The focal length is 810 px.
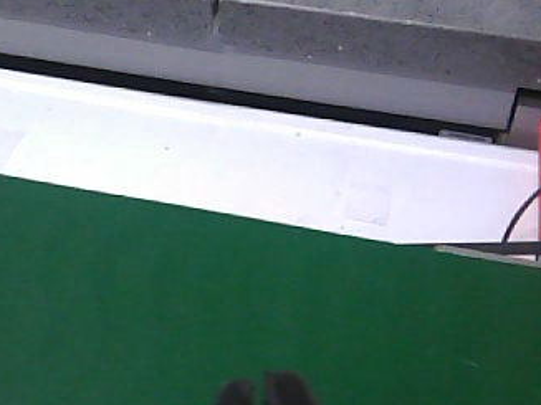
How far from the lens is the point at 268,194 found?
1.866 feet

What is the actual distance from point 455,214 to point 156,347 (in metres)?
0.26

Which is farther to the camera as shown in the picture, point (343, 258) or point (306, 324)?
point (343, 258)

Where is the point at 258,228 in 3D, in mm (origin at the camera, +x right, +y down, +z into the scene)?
(-6, 14, 440)

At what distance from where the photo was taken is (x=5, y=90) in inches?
25.64

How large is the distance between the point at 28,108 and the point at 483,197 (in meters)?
0.35

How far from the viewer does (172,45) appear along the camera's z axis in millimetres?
623

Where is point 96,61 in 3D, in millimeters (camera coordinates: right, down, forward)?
(-140, -113, 656)

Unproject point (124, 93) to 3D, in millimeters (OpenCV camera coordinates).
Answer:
(-117, -87, 653)

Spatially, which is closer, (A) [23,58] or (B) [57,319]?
(B) [57,319]

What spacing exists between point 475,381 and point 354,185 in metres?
0.23

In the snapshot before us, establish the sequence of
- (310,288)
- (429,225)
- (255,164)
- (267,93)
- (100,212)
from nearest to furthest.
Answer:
(310,288), (100,212), (429,225), (255,164), (267,93)

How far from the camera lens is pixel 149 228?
1.442 ft

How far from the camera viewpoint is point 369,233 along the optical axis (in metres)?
0.54

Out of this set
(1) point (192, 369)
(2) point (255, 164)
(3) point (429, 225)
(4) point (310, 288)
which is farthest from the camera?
(2) point (255, 164)

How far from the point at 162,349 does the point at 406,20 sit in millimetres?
299

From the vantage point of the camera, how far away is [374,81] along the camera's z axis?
60.8 cm

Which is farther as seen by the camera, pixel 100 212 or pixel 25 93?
pixel 25 93

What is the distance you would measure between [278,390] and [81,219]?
35.3cm

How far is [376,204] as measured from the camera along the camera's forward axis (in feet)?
1.84

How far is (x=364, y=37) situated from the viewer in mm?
571

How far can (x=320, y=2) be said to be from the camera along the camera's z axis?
0.58 m

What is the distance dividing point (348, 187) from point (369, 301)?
18.0 cm
